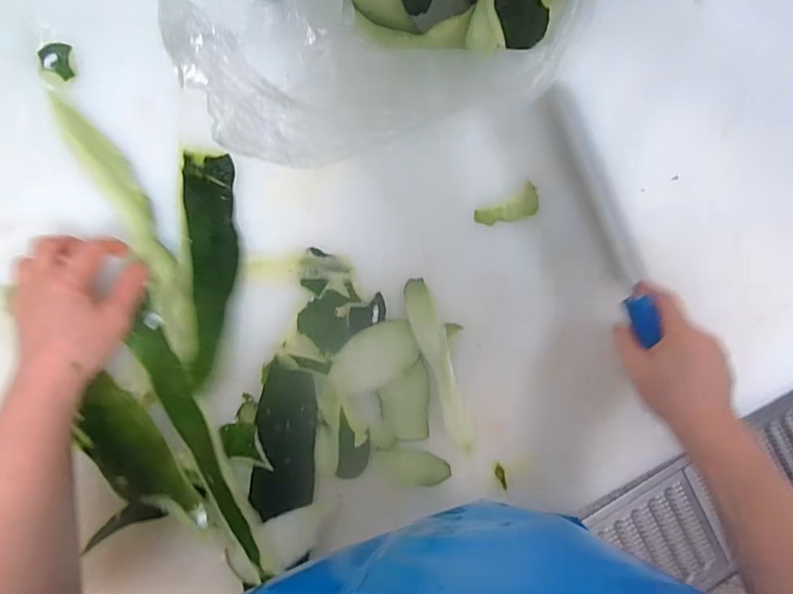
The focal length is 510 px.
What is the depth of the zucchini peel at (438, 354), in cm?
46.3
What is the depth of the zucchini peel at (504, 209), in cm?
48.7
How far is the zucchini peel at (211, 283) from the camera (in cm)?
43.3
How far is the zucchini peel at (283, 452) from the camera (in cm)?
43.3
